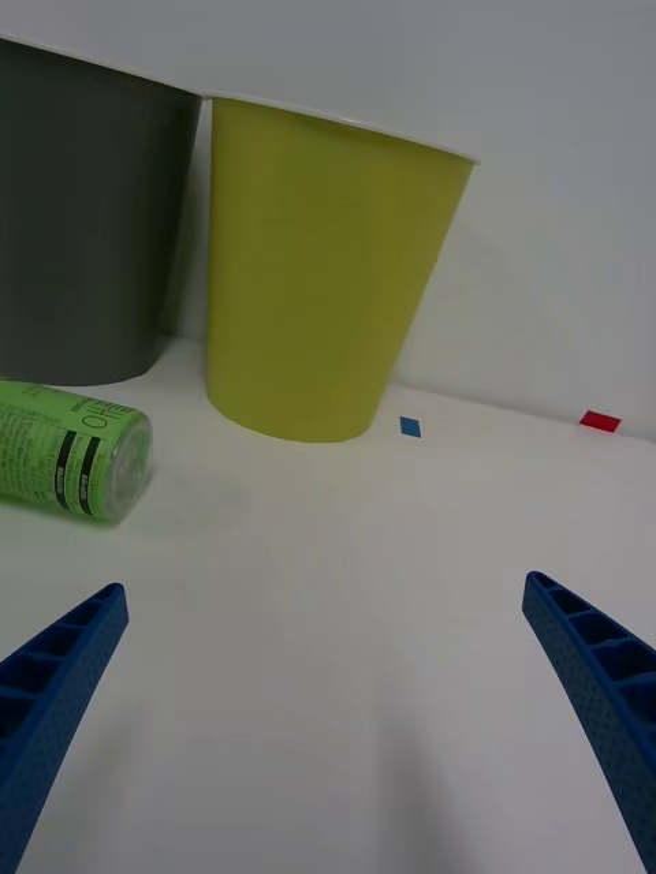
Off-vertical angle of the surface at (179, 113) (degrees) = 9
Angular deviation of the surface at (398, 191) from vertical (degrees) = 10
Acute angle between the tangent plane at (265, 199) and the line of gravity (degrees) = 8
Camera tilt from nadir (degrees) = 62
